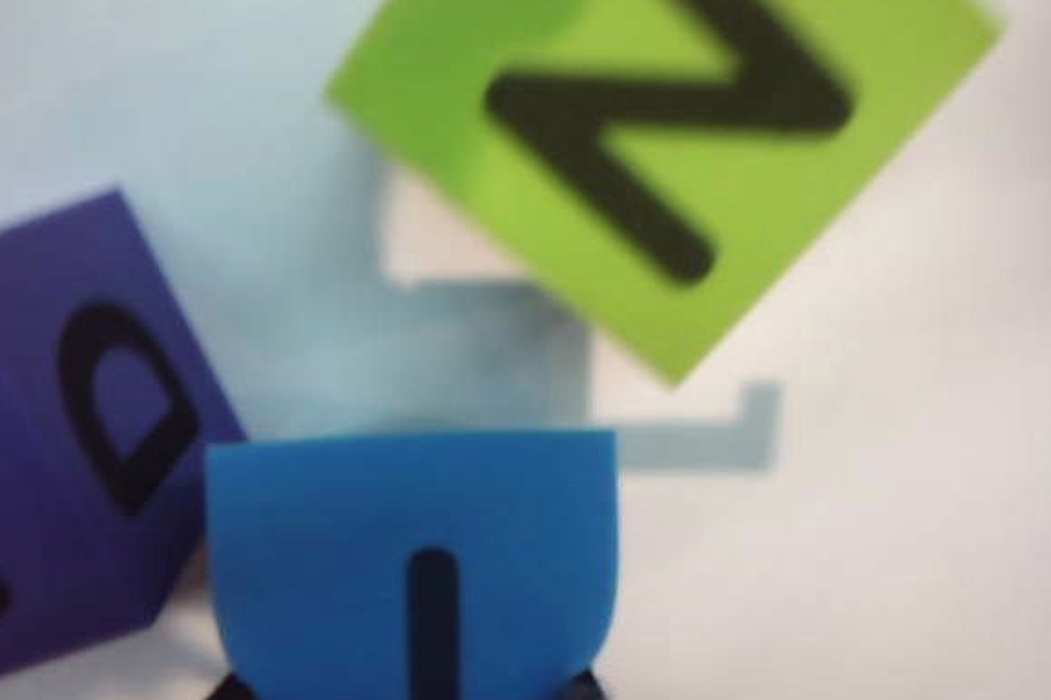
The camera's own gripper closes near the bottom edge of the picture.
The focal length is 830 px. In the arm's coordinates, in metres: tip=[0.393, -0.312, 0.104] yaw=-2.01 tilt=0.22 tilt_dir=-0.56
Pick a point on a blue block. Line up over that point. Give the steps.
Blue block: pixel (413, 584)
Where the gripper would land: (416, 672)
Offset right in the image: about 0.000 m
Offset up in the image: about 0.009 m
Image right, in the arm's axes = (cos(yaw), sin(yaw)) = (cos(-2.01), sin(-2.01)) = (-0.425, -0.905)
Image up, in the arm's axes = (-sin(yaw), cos(yaw)) = (0.905, -0.425)
Move = offset right * image right + offset up * image up = 0.000 * (-0.425, -0.905) + 0.009 * (0.905, -0.425) = (0.008, -0.004) m
New position = tip + move = (0.393, -0.312) + (0.008, -0.004) = (0.401, -0.316) m
Distance to move = sqrt(0.008^2 + (-0.004)^2) = 0.009 m
Lined up before the move (within 0.02 m)? 0.009 < 0.02, so yes
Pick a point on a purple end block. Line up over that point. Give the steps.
Purple end block: pixel (61, 400)
Where the gripper would land: (416, 672)
Offset right in the image: about -0.044 m
Offset up in the image: about 0.028 m
Image right, in the arm's axes = (cos(yaw), sin(yaw)) = (cos(-2.01), sin(-2.01)) = (-0.425, -0.905)
Image up, in the arm's axes = (-sin(yaw), cos(yaw)) = (0.905, -0.425)
Move = offset right * image right + offset up * image up = -0.044 * (-0.425, -0.905) + 0.028 * (0.905, -0.425) = (0.044, 0.028) m
New position = tip + move = (0.393, -0.312) + (0.044, 0.028) = (0.437, -0.284) m
Distance to move = sqrt(0.044^2 + 0.028^2) = 0.052 m
Lined up before the move (within 0.02 m)? 0.052 >= 0.02, so no
